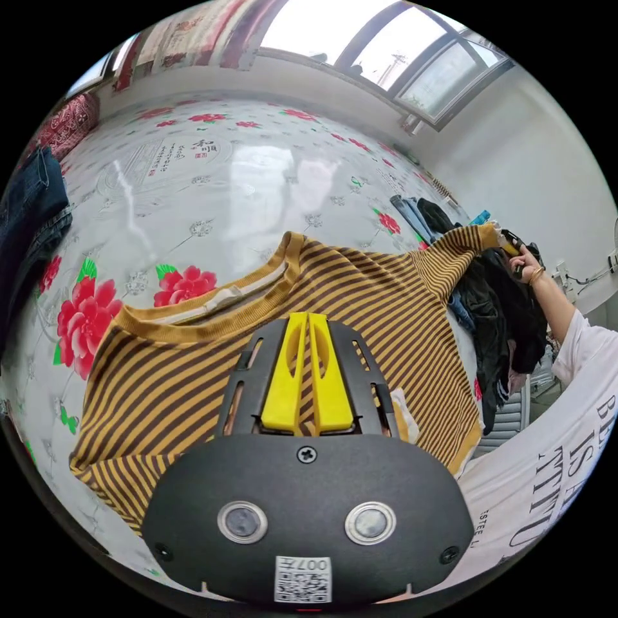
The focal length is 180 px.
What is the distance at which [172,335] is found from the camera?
148 millimetres

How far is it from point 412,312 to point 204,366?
12.39 inches

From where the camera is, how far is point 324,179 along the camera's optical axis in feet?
1.164

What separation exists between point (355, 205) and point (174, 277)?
1.218 feet

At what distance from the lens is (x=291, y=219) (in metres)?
0.265

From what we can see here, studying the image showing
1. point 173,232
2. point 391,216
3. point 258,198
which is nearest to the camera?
point 173,232

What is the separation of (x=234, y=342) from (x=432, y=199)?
1.188 m

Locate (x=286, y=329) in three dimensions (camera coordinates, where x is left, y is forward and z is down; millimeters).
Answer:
(14, 106, 9)

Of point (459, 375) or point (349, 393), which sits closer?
point (349, 393)

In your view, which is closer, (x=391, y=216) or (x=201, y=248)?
(x=201, y=248)

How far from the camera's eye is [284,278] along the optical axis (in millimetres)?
214

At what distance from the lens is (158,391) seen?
0.125 meters

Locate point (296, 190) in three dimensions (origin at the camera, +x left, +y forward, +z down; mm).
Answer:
(27, 299, -235)

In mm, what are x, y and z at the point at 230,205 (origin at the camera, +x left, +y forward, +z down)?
(123, 233, -168)

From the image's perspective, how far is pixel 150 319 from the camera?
0.463 ft

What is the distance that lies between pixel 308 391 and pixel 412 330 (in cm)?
19.7

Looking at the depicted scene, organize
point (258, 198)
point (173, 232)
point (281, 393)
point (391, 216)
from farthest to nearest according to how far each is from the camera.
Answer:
point (391, 216), point (258, 198), point (173, 232), point (281, 393)

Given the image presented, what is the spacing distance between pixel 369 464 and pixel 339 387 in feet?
0.114

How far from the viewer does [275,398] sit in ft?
0.225

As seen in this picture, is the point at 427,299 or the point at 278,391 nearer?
the point at 278,391

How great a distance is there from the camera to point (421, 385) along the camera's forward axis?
0.239 m

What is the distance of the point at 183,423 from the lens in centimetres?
12.5

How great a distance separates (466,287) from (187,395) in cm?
60.1
